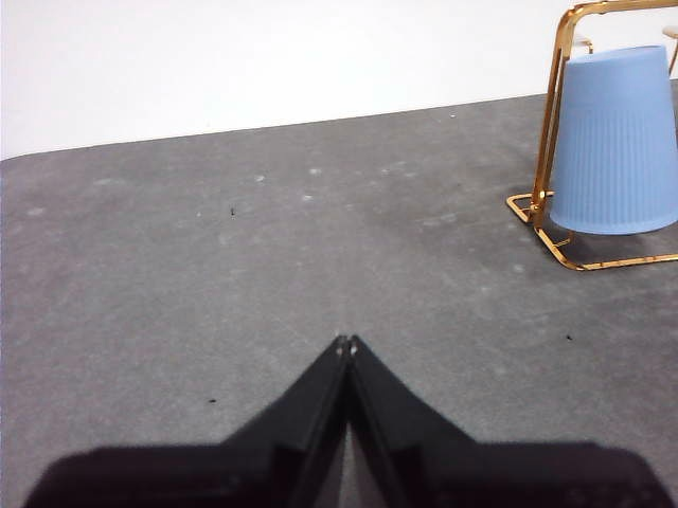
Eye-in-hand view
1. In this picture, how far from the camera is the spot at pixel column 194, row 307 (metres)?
Estimated at 0.351 m.
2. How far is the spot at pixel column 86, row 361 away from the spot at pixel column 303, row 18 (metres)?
Around 0.533 m.
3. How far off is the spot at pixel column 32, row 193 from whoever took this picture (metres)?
Somewhere near 0.550 m.
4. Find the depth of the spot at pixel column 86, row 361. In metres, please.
I'd say 0.309 m.
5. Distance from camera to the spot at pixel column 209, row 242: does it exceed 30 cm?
Yes.
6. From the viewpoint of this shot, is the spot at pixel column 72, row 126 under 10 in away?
No.
